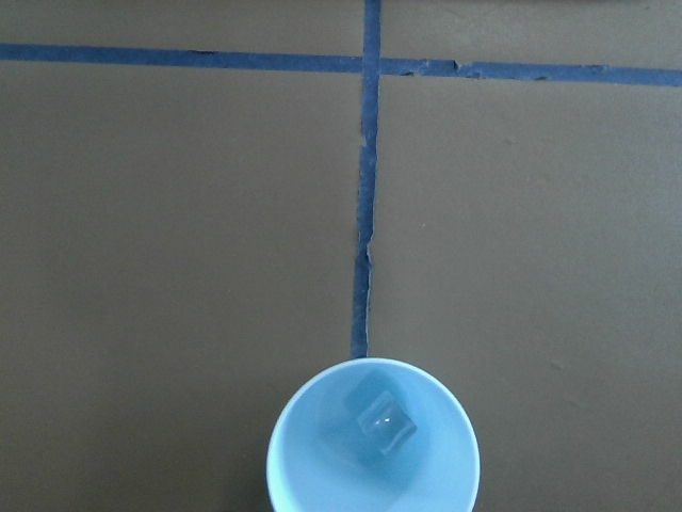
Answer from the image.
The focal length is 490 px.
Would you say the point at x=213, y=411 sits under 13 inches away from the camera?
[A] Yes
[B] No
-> A
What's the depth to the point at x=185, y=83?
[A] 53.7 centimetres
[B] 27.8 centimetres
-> B
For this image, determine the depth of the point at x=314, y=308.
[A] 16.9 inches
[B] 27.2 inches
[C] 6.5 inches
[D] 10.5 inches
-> D
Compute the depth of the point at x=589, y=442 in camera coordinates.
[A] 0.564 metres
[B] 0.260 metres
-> B
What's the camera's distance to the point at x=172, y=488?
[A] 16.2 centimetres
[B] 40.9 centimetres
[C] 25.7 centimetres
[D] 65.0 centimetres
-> C
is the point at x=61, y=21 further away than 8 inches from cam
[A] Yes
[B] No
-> A
